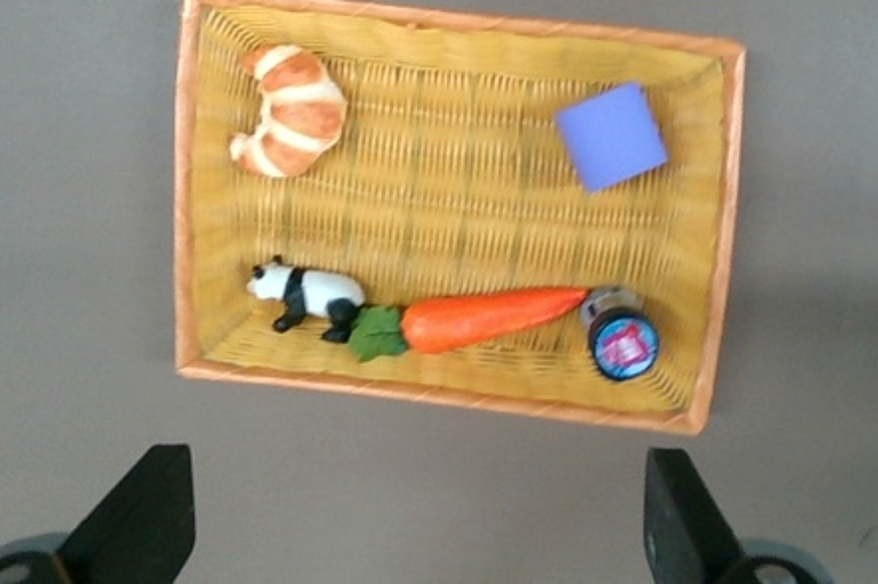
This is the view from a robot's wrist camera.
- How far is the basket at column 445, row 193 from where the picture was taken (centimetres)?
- 61.0 centimetres
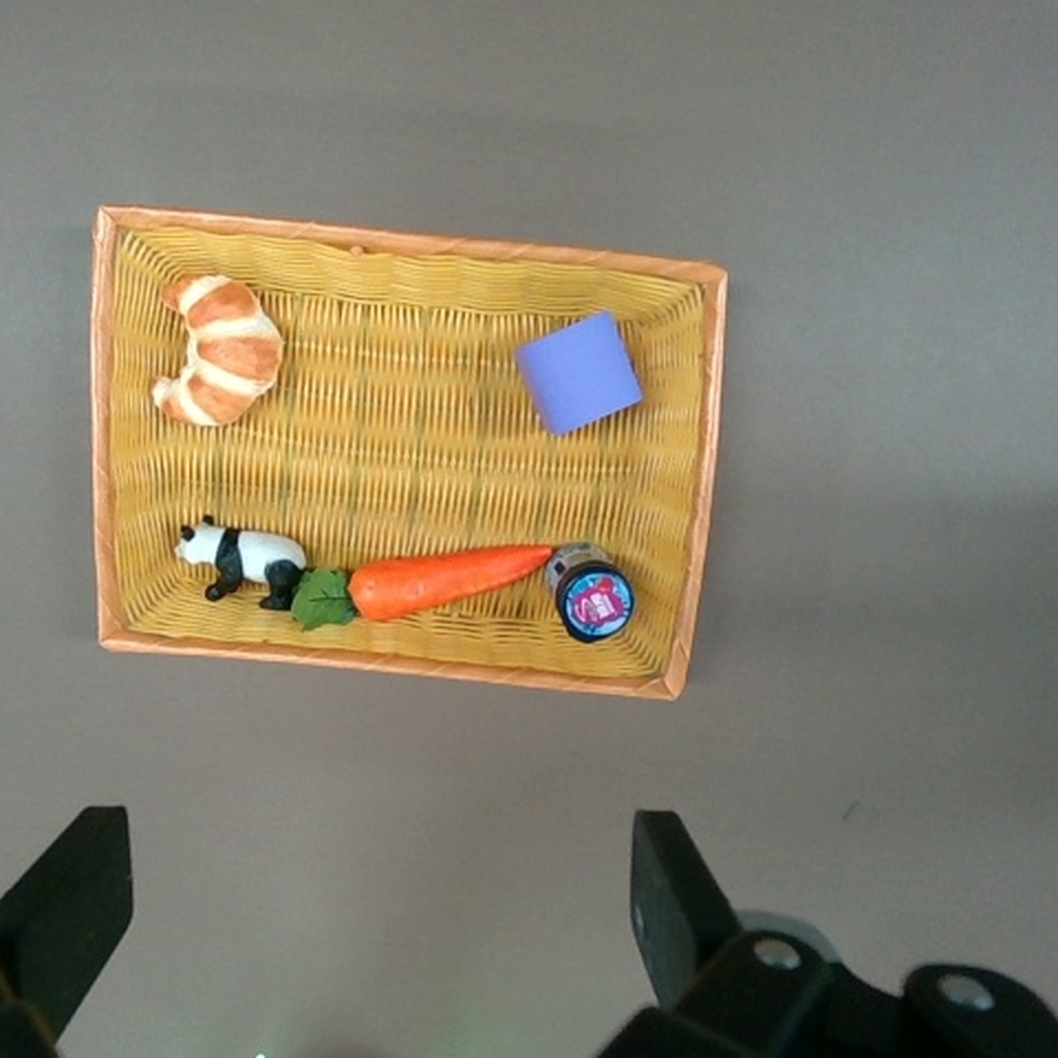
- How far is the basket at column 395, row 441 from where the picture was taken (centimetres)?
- 60.8 centimetres
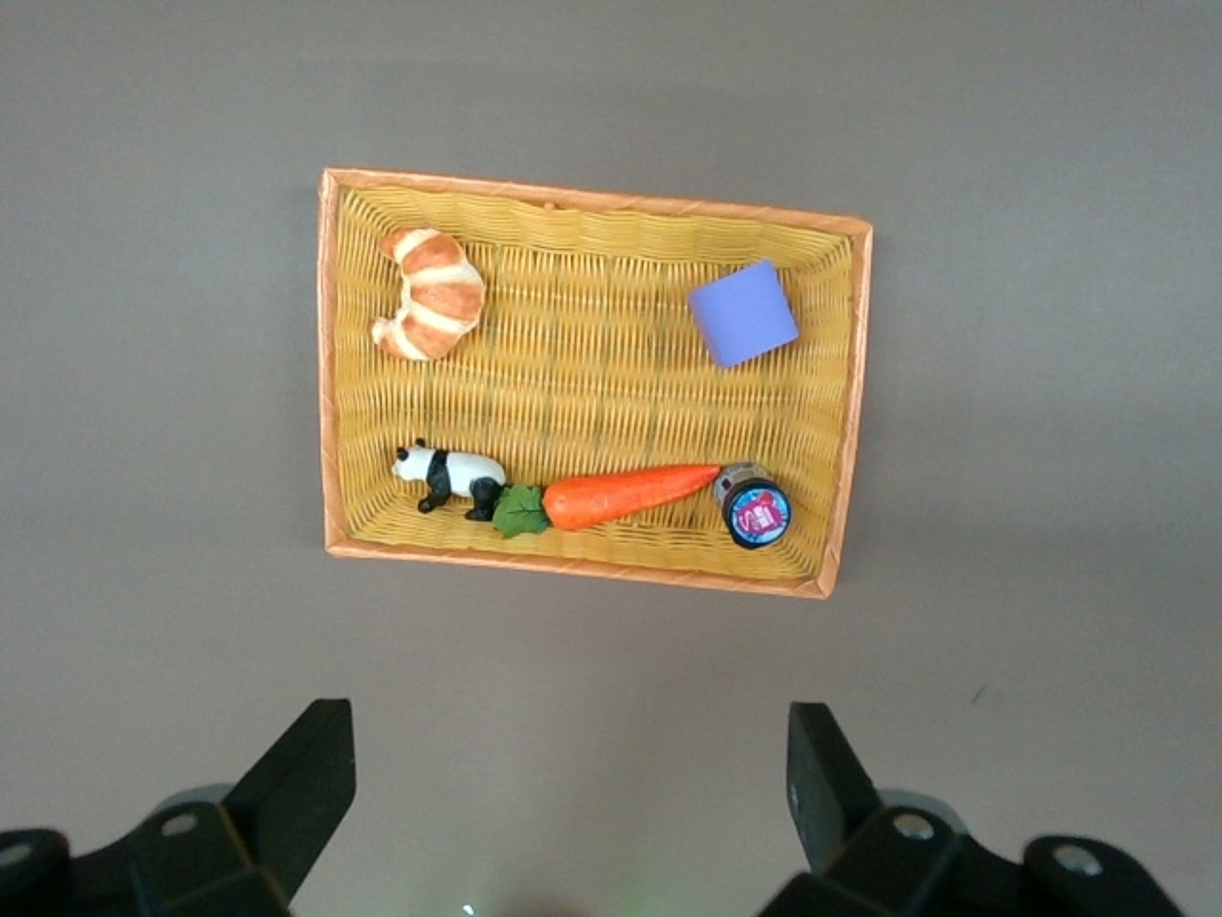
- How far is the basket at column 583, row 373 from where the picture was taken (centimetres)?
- 60.4 centimetres
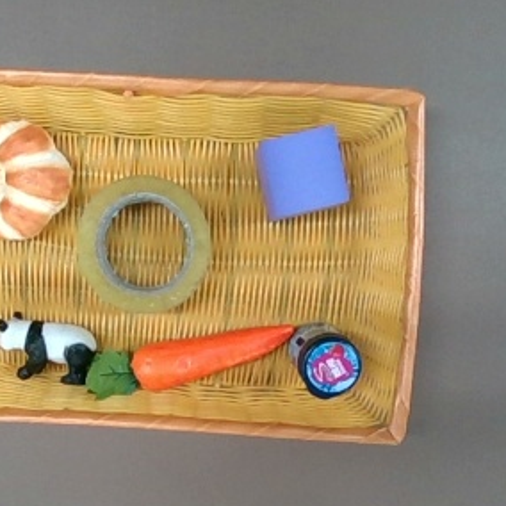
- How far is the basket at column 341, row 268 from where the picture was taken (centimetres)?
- 61.3 centimetres
